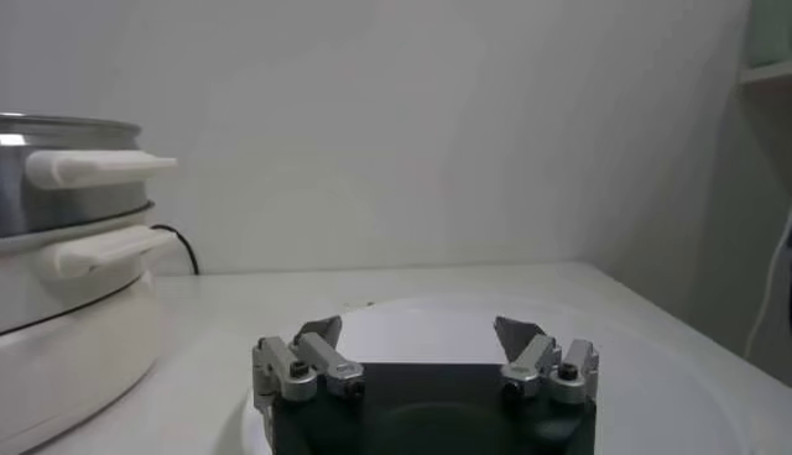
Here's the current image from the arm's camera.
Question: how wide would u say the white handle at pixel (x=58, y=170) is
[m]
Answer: 0.022 m

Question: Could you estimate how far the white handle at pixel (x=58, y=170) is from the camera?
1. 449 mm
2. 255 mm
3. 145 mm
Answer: 2.

